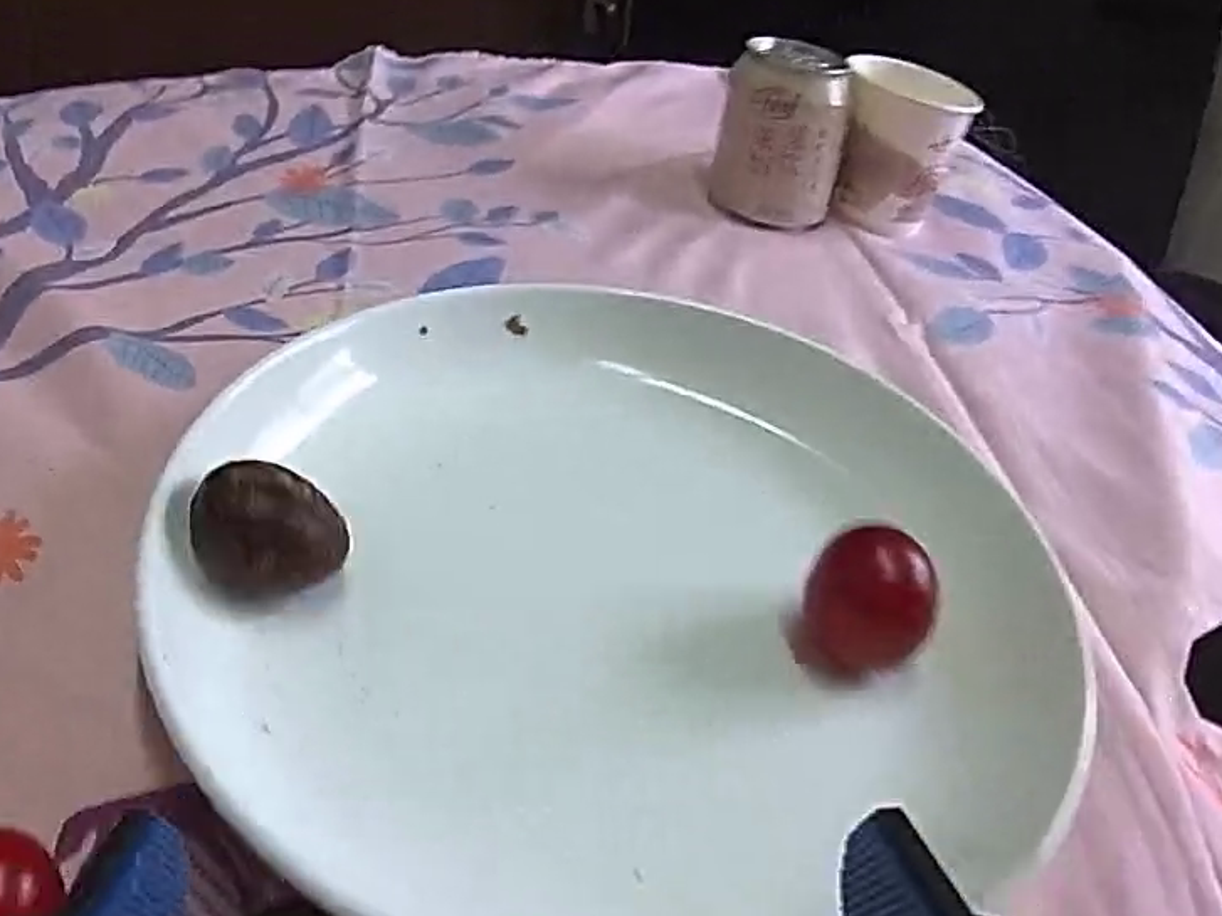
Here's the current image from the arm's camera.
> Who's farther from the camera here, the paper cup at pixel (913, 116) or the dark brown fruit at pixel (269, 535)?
The paper cup.
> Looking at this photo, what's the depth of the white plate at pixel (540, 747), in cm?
25.3 centimeters.
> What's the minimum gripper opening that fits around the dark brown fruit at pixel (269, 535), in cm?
3.9 centimeters.
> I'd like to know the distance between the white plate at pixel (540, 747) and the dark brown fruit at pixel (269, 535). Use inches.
3.4 inches.
